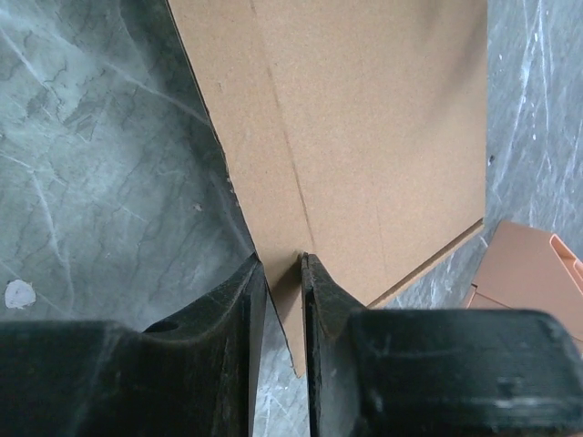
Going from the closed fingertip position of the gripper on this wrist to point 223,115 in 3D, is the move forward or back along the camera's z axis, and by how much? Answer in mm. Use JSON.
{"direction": "back", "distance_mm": 33}

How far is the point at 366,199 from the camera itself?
16.7 centimetres

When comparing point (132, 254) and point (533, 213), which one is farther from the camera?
point (533, 213)

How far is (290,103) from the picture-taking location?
0.131 m

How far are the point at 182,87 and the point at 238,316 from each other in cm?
8.9

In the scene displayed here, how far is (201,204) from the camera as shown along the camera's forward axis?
153 mm

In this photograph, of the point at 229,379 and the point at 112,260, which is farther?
the point at 112,260

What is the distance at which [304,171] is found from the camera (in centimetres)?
14.2

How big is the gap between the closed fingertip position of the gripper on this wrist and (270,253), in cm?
1.1

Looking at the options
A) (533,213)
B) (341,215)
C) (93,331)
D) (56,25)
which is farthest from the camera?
(533,213)

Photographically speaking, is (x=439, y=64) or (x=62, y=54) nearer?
(x=62, y=54)

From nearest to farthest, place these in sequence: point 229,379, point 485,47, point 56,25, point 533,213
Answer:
point 229,379, point 56,25, point 485,47, point 533,213

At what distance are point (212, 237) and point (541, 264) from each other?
0.262 m

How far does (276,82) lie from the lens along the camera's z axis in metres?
0.125

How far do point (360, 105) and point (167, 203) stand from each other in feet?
0.293

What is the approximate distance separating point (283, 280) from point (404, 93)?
0.330 feet

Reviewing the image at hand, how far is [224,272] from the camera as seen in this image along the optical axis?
16.8cm

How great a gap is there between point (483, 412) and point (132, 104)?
0.136m

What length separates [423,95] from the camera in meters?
0.170

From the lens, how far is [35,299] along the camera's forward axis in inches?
4.99

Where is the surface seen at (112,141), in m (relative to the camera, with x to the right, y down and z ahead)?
(-0.067, -0.027, 0.127)

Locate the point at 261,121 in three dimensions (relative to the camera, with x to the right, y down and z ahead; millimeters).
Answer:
(-13, -33, 126)

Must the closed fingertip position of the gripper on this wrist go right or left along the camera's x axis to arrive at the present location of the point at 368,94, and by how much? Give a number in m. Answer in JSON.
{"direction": "right", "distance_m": 0.033}

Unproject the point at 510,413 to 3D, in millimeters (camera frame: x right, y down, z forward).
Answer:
(17, 16, 28)

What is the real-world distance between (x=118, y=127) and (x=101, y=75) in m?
0.018

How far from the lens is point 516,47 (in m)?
0.258

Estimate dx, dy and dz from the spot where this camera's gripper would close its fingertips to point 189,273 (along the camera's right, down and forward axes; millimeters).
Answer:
(-45, 9, 9)
